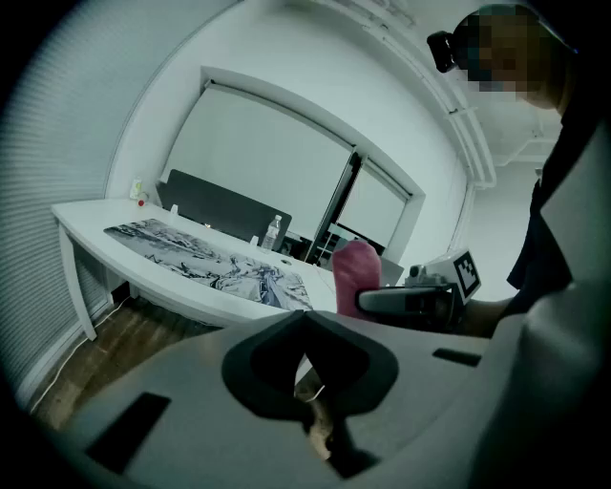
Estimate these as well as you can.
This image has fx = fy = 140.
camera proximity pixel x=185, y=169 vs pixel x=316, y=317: Pixel x=316, y=317
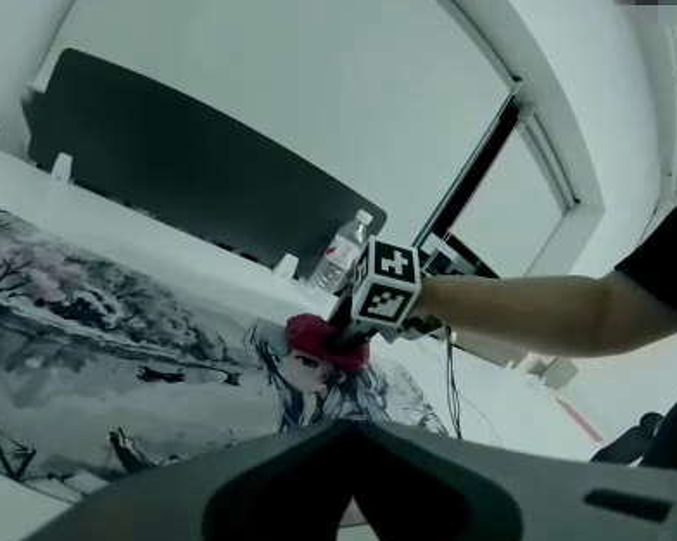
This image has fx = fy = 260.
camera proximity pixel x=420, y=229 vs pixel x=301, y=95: Pixel x=301, y=95
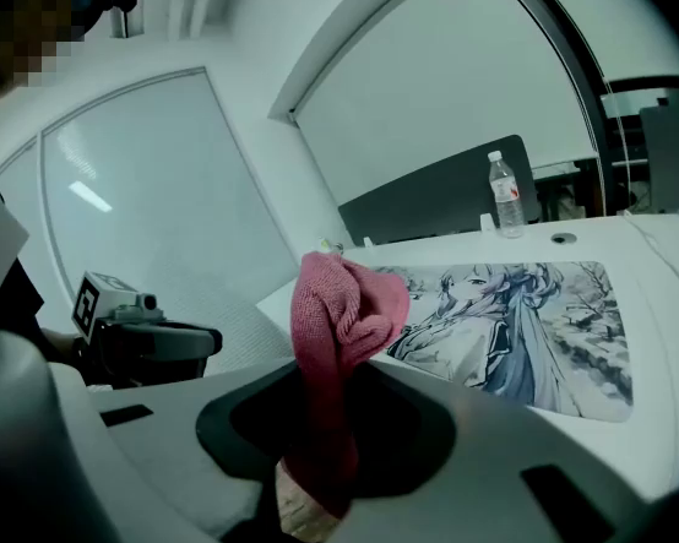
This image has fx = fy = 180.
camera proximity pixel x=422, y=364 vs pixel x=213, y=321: Pixel x=422, y=364
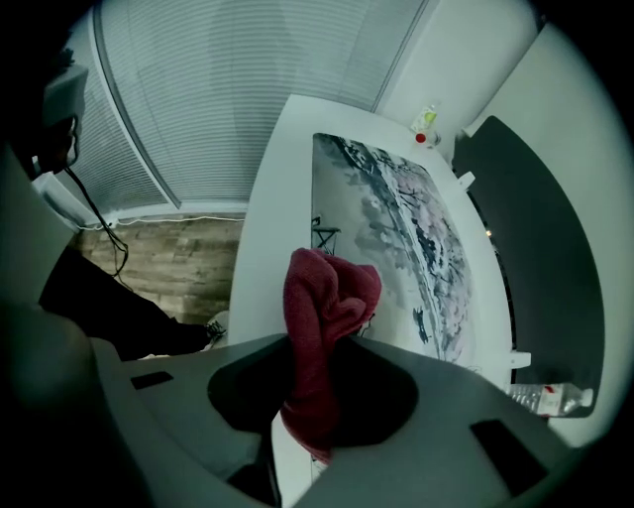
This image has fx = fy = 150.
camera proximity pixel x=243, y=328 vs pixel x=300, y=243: Pixel x=243, y=328
